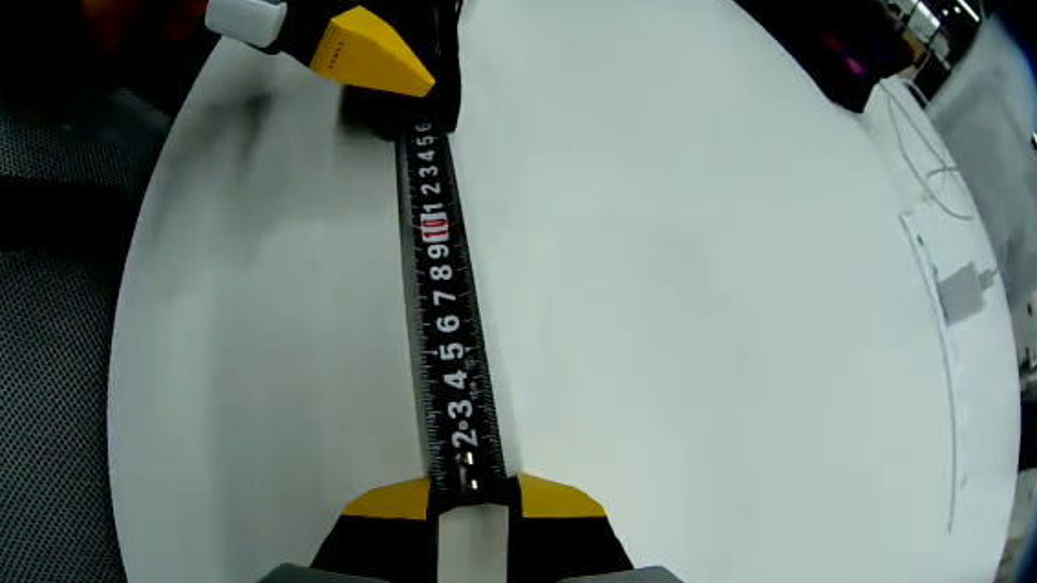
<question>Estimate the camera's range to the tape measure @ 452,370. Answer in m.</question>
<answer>0.119 meters.</answer>
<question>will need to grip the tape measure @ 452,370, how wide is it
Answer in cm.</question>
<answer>2.3 centimeters.</answer>
